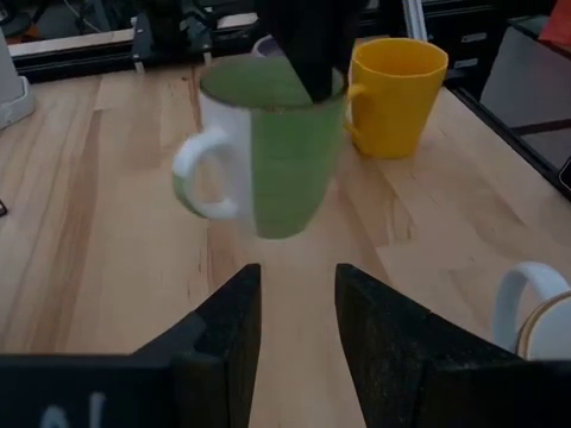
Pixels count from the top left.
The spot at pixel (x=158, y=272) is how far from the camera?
roughly 0.319 m
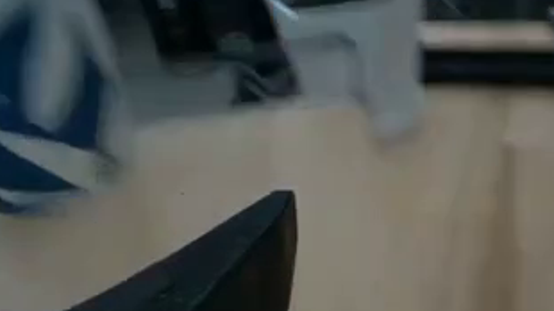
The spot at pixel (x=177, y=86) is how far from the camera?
roughly 2.862 m
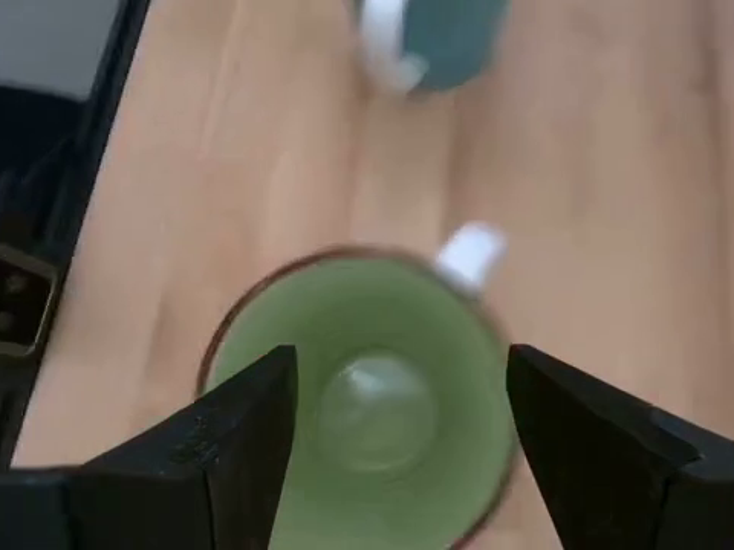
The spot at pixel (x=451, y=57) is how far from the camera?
roughly 0.250 m
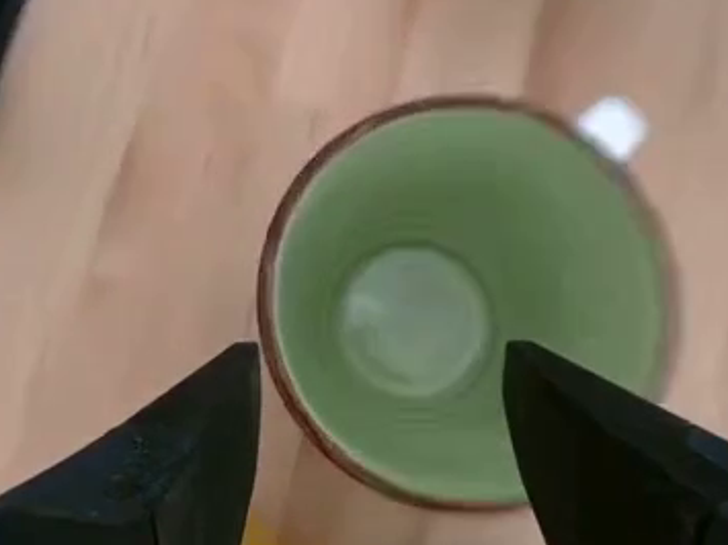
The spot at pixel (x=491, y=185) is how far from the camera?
roughly 0.179 m
